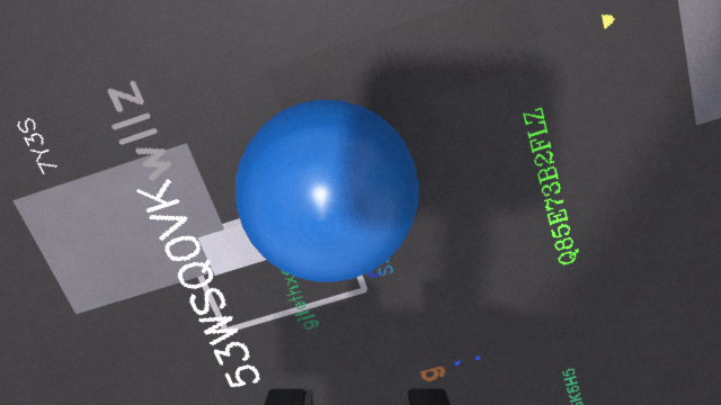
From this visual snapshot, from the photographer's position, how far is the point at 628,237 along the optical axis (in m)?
0.267

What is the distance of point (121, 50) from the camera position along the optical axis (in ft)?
0.789

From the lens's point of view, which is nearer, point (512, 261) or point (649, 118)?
point (649, 118)

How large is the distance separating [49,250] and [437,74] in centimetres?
18.5

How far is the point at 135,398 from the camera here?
0.297m

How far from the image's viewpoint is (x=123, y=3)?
23.4 centimetres

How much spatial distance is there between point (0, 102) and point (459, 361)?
229 mm

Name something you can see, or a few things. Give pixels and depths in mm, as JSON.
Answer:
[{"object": "ball", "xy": [327, 190], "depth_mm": 192}]

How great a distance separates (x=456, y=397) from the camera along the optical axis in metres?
0.296

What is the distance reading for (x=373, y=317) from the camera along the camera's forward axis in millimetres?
281

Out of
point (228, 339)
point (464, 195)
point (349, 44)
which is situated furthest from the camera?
point (228, 339)

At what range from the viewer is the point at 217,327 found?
28.3cm

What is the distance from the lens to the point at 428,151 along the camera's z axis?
25.4 centimetres

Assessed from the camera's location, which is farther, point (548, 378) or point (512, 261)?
point (548, 378)

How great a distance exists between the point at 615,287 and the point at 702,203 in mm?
51

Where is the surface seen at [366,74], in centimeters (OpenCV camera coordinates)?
(0.2, -5.1, 24.4)

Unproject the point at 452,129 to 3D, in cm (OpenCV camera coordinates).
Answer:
(3.8, -3.0, 25.1)

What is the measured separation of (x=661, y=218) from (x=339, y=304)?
14.6 cm
